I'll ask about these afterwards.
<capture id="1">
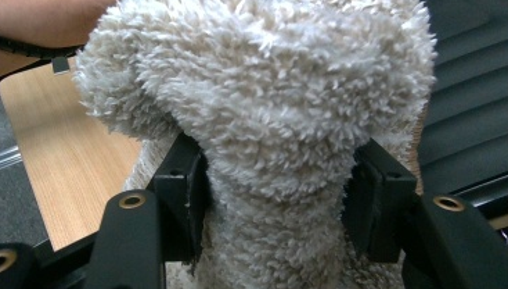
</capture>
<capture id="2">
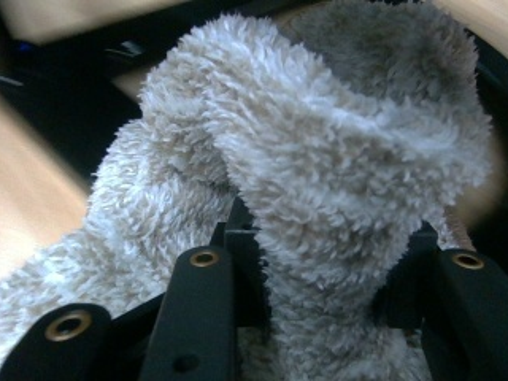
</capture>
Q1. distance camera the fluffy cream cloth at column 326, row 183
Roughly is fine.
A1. 0.07 m

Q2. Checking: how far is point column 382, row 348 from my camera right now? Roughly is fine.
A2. 0.08 m

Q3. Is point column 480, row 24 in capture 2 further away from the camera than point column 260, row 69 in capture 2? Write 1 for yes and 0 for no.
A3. 1

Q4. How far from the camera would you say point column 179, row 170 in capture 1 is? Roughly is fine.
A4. 0.07 m

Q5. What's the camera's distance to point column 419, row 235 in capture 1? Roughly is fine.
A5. 0.07 m

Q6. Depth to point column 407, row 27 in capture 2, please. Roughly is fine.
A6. 0.08 m

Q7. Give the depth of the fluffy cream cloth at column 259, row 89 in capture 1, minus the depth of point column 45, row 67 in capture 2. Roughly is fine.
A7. -0.09 m

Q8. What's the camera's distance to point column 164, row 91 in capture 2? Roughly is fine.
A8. 0.09 m

